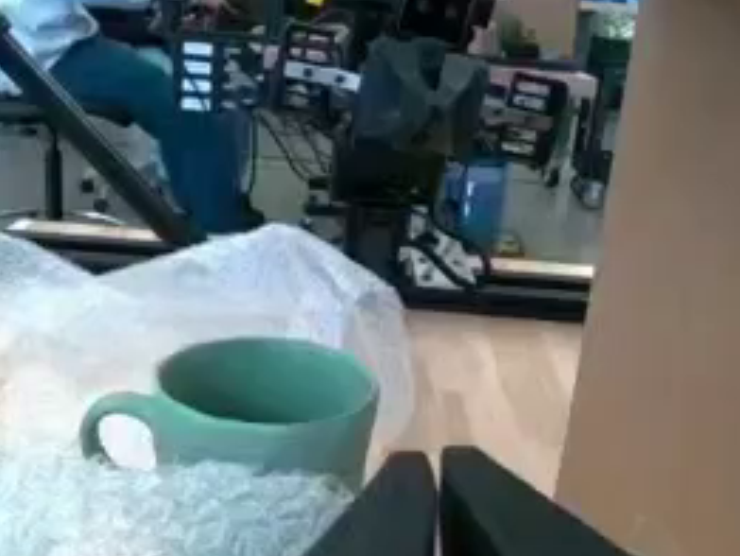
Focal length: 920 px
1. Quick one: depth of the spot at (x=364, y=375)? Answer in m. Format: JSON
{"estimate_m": 0.369}
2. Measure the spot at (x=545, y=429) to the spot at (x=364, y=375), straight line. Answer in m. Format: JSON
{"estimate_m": 0.234}
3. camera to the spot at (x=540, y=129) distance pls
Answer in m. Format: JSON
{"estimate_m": 0.616}
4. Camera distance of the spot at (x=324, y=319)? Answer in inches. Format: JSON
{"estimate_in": 22.5}
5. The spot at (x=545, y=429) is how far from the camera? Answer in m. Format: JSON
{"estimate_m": 0.568}
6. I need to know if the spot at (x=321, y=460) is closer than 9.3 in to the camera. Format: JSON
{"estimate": false}
